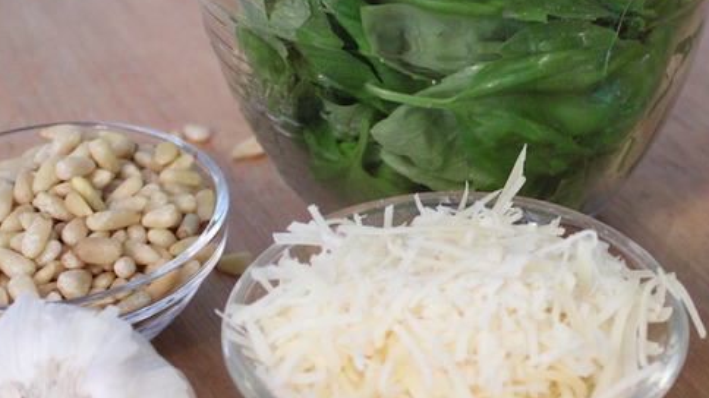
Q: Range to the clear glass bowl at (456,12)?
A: About 51.3 cm
